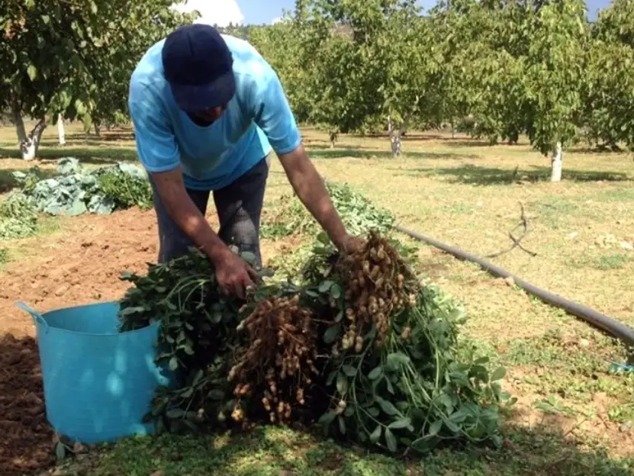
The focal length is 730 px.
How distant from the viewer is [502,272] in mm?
6177

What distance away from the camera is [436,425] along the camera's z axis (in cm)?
280

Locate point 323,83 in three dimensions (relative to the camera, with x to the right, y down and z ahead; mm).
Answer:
(245, -5368, 25529)

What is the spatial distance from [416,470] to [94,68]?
11102 mm

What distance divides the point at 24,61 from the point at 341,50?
542 inches

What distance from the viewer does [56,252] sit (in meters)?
7.82

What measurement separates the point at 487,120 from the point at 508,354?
39.8ft

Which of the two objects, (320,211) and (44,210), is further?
(44,210)

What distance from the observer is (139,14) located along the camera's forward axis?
15.9 m

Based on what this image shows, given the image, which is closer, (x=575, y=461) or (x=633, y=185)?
(x=575, y=461)

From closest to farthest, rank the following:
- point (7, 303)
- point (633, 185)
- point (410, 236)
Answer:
point (7, 303), point (410, 236), point (633, 185)

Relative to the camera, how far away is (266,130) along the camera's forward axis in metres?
3.03

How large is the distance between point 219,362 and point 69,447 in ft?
2.33

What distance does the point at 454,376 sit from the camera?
9.74 feet

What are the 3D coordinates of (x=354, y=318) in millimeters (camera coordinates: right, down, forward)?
(141, 302, 2741)

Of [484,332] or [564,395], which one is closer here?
[564,395]

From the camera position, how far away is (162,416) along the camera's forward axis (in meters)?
3.06

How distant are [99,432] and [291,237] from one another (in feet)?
17.1

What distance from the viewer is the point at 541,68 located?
13.1 m

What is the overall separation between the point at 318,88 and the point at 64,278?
21.3 metres

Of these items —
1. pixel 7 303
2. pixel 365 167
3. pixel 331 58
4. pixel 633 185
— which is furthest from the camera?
pixel 331 58

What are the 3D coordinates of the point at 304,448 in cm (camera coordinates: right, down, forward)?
(-5, 84, 292)

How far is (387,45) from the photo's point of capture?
73.6 feet
